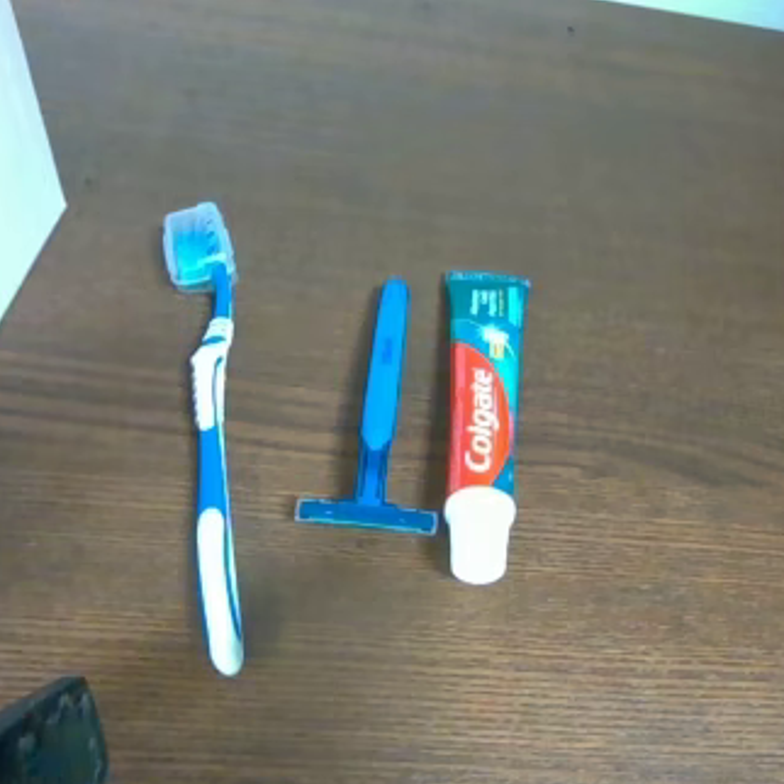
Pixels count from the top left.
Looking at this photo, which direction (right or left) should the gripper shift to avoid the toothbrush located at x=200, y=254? Right
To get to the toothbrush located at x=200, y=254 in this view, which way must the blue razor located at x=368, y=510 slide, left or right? Left
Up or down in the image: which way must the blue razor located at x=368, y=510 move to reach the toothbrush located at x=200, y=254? Up
